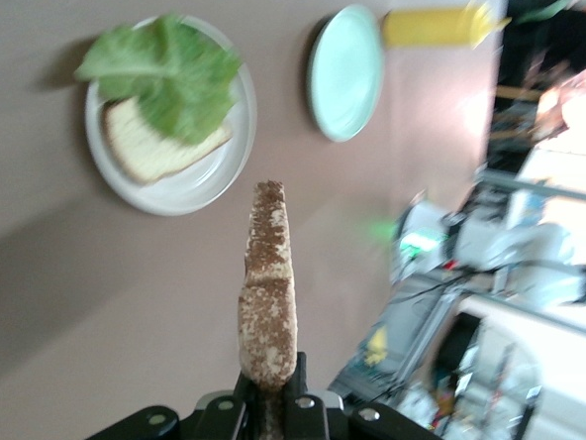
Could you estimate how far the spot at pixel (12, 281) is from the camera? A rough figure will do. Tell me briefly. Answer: I'd say 0.34 m.
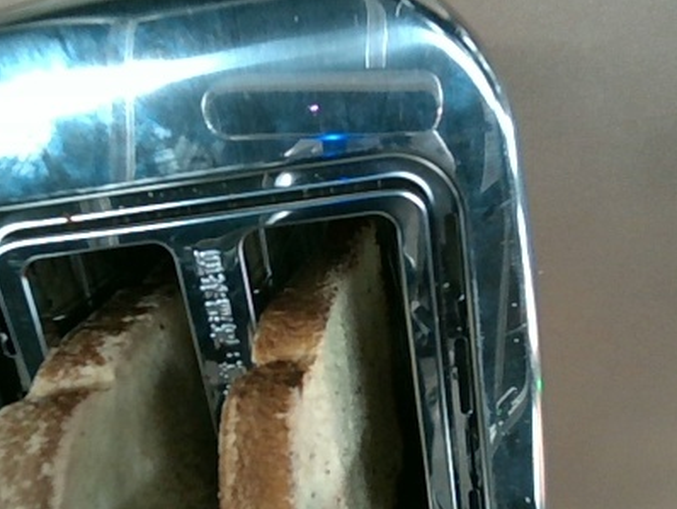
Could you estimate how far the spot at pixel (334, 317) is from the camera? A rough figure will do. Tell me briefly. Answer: I'd say 0.16 m.
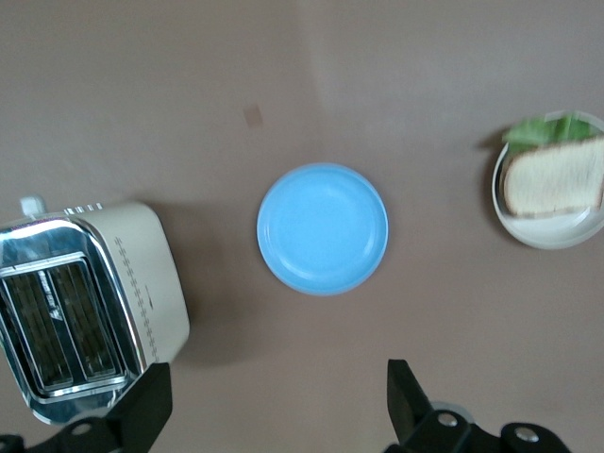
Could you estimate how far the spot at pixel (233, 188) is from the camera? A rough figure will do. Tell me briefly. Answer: I'd say 0.57 m.
